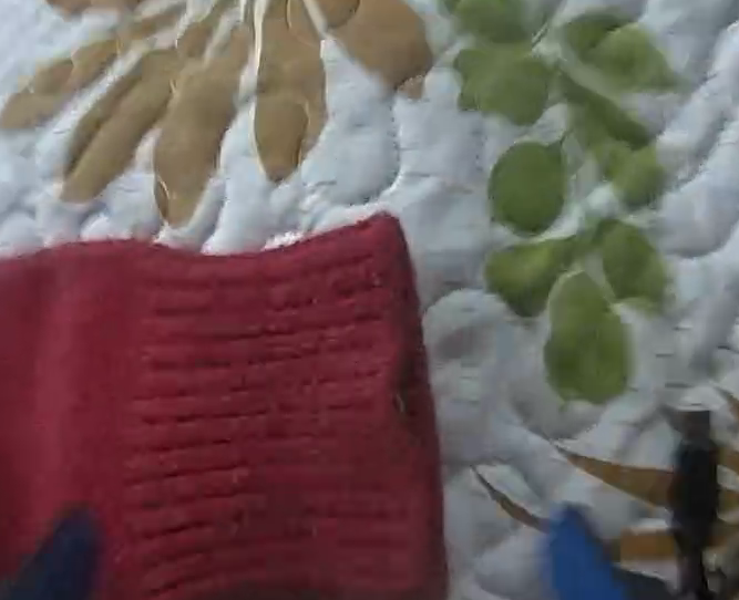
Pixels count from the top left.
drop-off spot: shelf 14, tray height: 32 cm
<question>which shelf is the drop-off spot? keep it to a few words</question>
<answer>shelf 14</answer>
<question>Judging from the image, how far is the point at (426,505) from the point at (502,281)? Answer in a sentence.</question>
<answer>Taking depth into account, the point at (426,505) and the point at (502,281) are 4.6 centimetres apart.</answer>
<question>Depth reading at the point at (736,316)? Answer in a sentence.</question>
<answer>Looking through the camera, the point at (736,316) is about 12.5 centimetres away.</answer>
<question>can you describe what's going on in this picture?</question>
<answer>a red ribbed piece of knit fabric lies on a white quilted cover printed with brown and green leaf shapes. blurry blue tips poke in along the bottom edge, and there's a dark narrow object at the lower right.</answer>
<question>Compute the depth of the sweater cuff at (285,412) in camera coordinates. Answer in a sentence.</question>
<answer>The image puts the sweater cuff at (285,412) at a depth of 12.7 centimetres.</answer>
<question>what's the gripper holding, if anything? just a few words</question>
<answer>nothing that i can see</answer>
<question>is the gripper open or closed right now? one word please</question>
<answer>open</answer>
